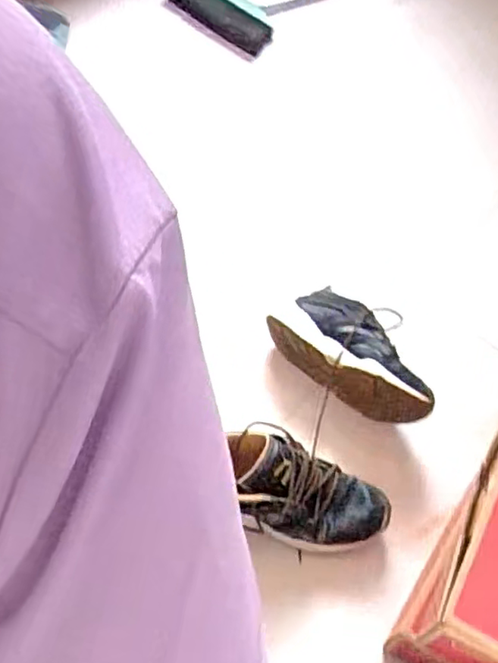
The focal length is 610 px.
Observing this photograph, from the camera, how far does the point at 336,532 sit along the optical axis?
0.745m

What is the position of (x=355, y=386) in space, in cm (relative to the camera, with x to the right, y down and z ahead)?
(15.0, 7.9, 83.3)

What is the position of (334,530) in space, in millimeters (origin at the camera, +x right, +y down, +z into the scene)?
(109, 254, 741)

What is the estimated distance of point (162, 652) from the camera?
14.2 centimetres

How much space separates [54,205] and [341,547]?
719 mm

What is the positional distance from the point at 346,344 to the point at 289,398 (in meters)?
0.164

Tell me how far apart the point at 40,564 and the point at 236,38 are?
146.5cm

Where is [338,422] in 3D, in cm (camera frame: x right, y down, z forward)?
(14.1, 14.5, 93.0)

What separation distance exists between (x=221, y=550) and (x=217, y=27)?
1436 millimetres

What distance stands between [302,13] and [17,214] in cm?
166.2

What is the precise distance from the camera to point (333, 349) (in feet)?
2.781

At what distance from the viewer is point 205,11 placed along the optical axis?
142.0 cm

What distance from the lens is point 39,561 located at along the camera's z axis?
0.117 metres

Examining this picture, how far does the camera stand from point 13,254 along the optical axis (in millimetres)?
107

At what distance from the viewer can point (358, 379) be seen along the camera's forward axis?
2.684ft

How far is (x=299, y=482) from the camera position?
0.731m

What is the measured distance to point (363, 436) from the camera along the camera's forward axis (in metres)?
0.912
